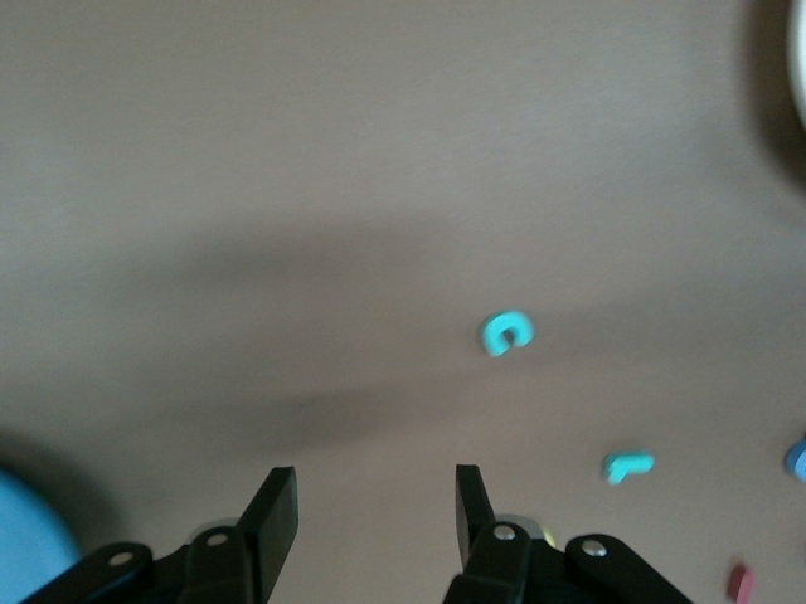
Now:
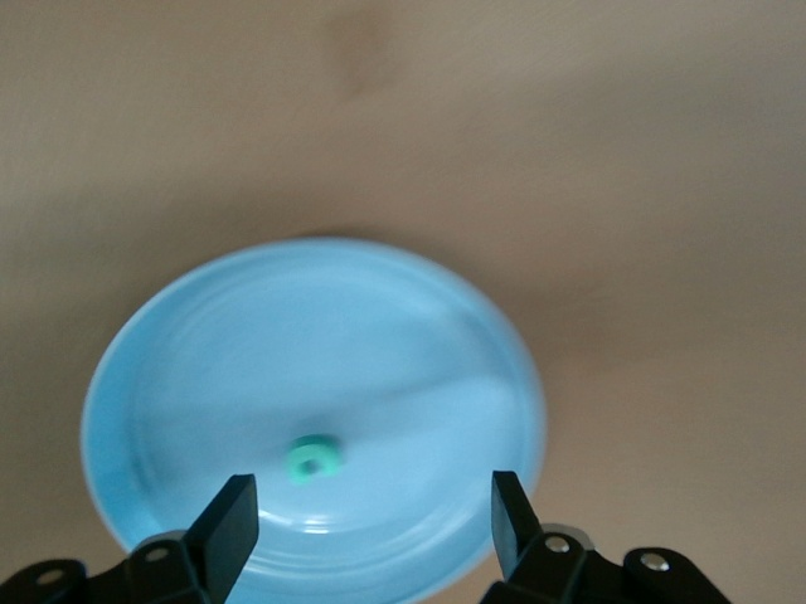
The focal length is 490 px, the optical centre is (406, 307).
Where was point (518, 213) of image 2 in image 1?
[67, 408]
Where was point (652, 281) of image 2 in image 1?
[196, 459]
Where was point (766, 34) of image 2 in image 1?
[239, 282]
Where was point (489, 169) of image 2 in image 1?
[36, 377]
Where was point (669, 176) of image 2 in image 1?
[188, 382]
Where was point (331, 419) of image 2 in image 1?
out of view
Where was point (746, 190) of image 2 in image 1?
[259, 391]
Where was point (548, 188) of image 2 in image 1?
[88, 390]
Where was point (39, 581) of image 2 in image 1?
on the gripper
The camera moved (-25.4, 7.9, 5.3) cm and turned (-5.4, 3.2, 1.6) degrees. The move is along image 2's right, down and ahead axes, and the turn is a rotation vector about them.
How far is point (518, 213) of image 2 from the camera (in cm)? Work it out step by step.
In image 1: (67, 408)
Lens distortion: small
Corrected for the turn = (67, 408) rotated by (5.4, -3.2, -1.6) degrees = (33, 374)
Shift in x = 33 - 518 = -485 px
Pixels from centre = 33 - 406 = -373 px
Depth = (focal length * move right - pixels from centre * move ahead) / shift = (490 * (-25.4) - (-373) * 5.3) / (-485) = (-12446 - (-1976.9)) / (-485) = -10469.1 / (-485) = 21.6 cm
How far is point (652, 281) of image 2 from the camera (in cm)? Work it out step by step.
In image 1: (196, 459)
Lens distortion: small
Corrected for the turn = (196, 459) rotated by (5.4, -3.2, -1.6) degrees = (172, 419)
Shift in x = 172 - 652 = -480 px
Pixels from centre = 172 - 406 = -234 px
Depth = (focal length * move right - pixels from centre * move ahead) / shift = (490 * (-25.4) - (-234) * 5.3) / (-480) = (-12446 - (-1240.2)) / (-480) = -11205.8 / (-480) = 23.3 cm
